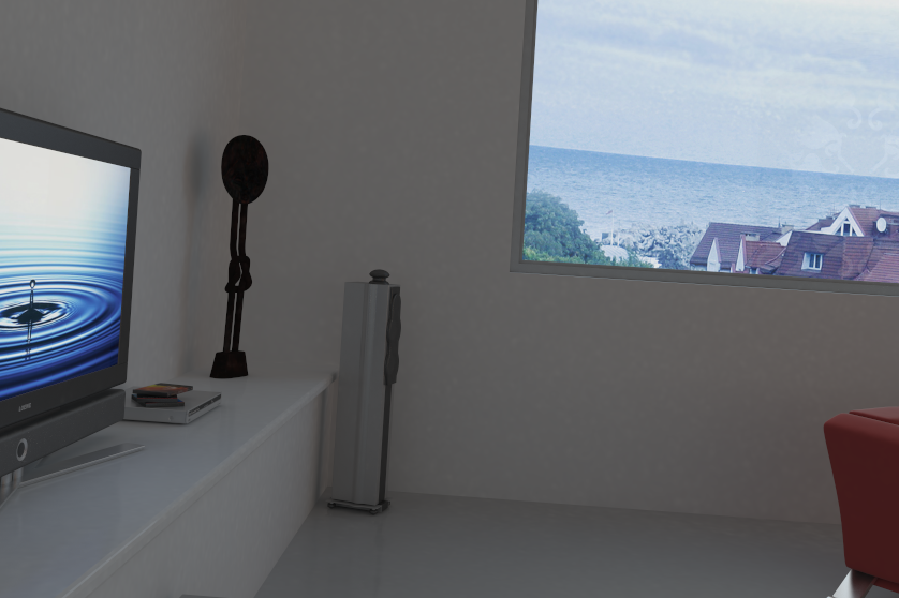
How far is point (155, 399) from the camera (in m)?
3.36
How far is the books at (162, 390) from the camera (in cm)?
342.0
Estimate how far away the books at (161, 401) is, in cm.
337.0
